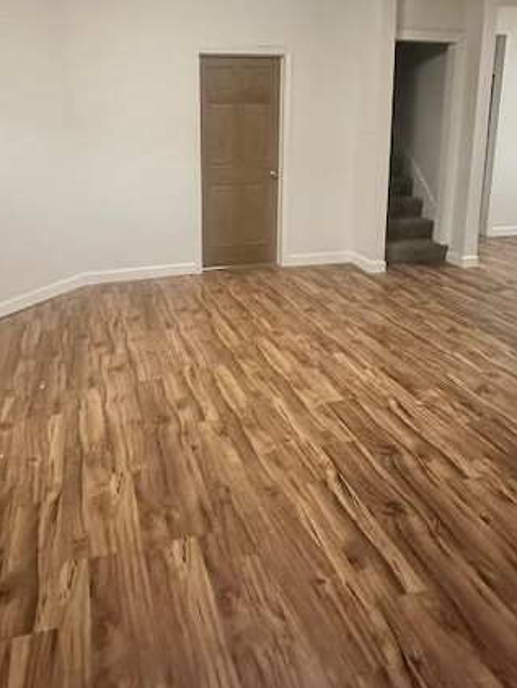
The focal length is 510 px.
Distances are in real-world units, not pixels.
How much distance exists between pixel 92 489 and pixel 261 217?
3265 millimetres

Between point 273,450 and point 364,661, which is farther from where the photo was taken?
point 273,450

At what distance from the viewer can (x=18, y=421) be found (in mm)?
2459

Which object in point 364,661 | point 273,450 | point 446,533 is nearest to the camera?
point 364,661

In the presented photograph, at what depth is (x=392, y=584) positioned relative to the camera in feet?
5.82

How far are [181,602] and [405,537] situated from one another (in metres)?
0.77

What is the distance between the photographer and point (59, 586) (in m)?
1.69

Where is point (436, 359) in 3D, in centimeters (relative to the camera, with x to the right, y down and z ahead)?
(101, 3, 319)

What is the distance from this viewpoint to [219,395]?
2729mm

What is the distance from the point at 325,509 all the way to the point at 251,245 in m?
3.17

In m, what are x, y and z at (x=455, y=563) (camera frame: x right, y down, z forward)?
(0.60, 0.64, 1.86)

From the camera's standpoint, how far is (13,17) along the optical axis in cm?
303

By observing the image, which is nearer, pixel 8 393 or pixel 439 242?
pixel 8 393

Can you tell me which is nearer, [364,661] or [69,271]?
[364,661]

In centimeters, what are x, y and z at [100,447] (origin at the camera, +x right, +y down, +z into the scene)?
(-70, 41, 230)

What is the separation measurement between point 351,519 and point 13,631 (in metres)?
1.11

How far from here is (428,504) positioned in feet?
6.86

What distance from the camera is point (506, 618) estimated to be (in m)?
1.70

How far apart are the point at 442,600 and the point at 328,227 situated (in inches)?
146

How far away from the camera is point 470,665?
157 centimetres

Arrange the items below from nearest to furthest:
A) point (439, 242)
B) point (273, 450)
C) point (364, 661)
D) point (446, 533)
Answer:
point (364, 661) < point (446, 533) < point (273, 450) < point (439, 242)

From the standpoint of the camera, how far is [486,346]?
133 inches

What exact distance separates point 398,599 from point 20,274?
10.5ft
